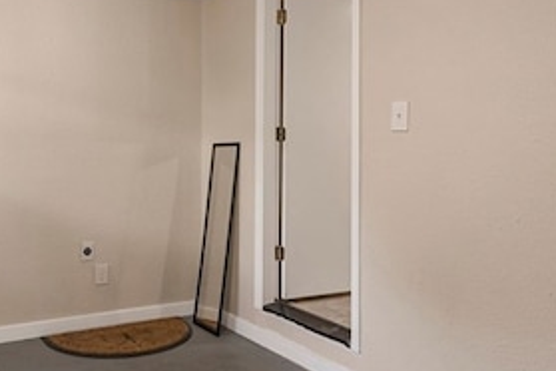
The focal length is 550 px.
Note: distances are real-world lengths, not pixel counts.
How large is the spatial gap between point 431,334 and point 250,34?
80.1 inches

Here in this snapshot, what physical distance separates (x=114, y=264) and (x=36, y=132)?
104 centimetres

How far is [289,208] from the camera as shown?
11.9 feet

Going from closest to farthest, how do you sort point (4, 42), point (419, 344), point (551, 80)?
point (551, 80), point (419, 344), point (4, 42)

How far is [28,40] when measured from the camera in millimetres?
3197

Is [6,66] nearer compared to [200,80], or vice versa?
[6,66]

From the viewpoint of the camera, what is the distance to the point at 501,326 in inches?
90.4

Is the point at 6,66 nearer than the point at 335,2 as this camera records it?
Yes

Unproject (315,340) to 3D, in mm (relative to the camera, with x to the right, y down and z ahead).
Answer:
(165, 816, 3110)

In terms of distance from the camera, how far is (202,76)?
396cm

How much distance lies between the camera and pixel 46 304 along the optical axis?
3.38 m

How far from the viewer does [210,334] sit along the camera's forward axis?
12.0ft

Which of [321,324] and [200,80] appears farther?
[200,80]

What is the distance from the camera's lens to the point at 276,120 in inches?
138

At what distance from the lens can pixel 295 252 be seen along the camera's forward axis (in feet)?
12.1

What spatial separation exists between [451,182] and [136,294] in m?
2.28

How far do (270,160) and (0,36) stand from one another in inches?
73.0

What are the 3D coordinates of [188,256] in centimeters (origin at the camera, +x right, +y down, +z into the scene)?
(-68, 51, 399)

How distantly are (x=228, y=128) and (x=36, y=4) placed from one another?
1.50 metres

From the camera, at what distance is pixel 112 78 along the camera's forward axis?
140 inches

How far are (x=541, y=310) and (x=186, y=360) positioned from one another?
183 centimetres

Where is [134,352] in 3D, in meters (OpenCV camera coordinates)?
(-0.86, 0.97, 3.18)

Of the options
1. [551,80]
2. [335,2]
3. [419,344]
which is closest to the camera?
[551,80]
